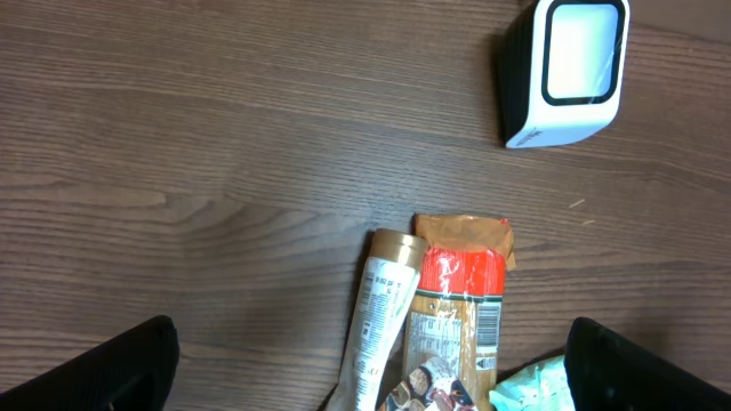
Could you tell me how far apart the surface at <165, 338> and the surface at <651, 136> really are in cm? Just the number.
49.3

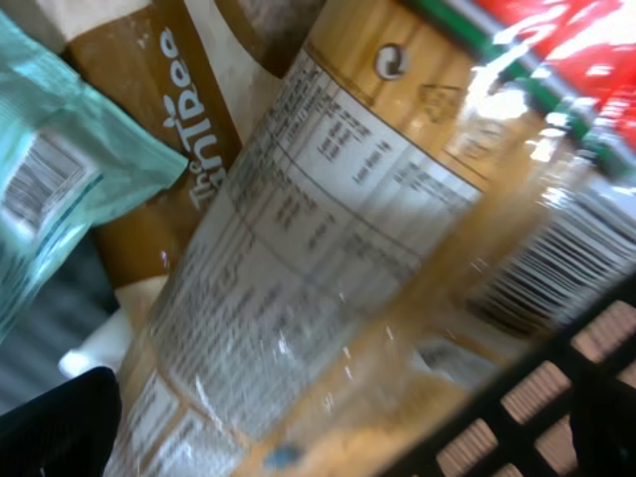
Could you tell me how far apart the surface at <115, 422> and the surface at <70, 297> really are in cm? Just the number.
6.6

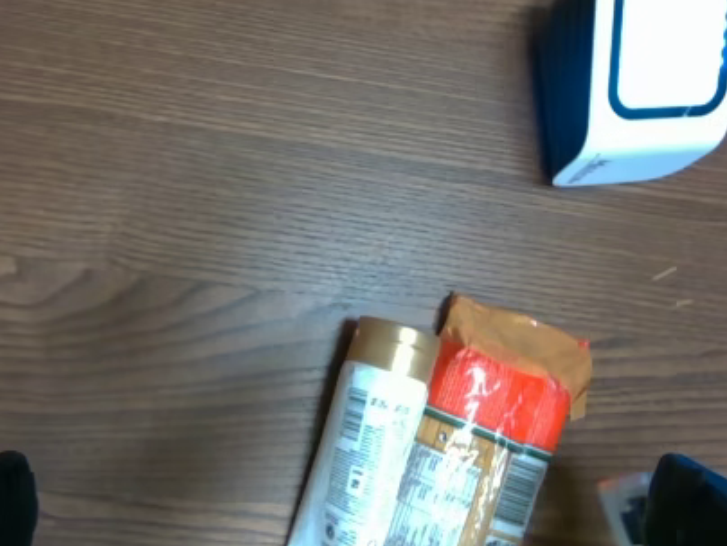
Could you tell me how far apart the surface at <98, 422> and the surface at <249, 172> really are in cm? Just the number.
16.5

